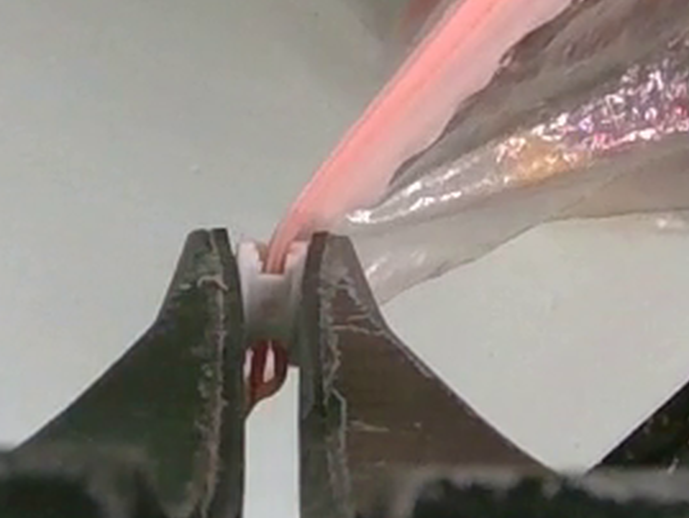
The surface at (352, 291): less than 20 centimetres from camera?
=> Yes.
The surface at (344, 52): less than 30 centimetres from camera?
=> No.
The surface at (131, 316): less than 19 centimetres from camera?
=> No.
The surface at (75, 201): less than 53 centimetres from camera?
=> Yes.
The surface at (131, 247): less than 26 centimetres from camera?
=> No.
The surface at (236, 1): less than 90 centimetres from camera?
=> Yes.
